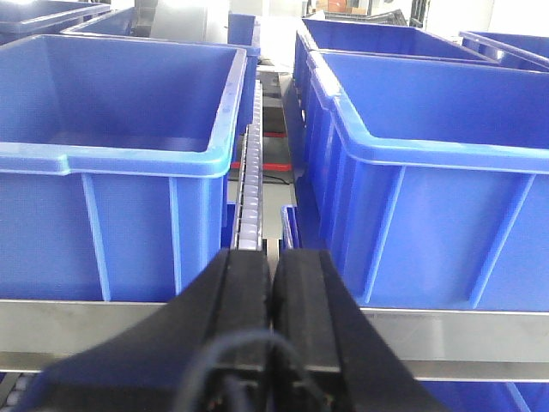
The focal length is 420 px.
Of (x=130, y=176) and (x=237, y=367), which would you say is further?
(x=130, y=176)

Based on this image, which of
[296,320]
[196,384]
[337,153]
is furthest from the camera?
[337,153]

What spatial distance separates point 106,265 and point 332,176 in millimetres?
224

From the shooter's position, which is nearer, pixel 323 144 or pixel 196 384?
pixel 196 384

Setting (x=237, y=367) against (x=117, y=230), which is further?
(x=117, y=230)

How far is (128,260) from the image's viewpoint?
14.38 inches

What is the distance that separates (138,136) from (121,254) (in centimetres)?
42.8

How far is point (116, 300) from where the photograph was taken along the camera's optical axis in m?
0.39

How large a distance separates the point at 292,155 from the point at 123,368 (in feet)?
2.08

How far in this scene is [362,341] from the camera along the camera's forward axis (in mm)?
78

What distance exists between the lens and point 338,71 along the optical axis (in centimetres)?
64.5

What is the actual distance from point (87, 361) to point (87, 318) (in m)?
0.37

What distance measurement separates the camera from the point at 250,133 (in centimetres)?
72.1

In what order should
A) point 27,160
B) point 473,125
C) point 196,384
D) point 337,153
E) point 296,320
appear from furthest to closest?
point 473,125, point 337,153, point 27,160, point 296,320, point 196,384

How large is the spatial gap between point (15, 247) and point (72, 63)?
1.404 feet

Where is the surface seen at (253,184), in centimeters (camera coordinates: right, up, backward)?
(-1.6, 0.3, -61.7)

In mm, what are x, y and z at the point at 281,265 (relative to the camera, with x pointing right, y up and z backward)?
(4, -20, -106)

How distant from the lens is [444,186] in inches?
13.37

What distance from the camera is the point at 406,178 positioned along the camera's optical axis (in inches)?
13.07

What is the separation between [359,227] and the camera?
1.181 feet

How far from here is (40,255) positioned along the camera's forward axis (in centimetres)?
36.0

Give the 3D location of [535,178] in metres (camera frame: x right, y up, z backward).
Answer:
(0.211, 0.006, -0.333)

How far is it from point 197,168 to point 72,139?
49.3 centimetres
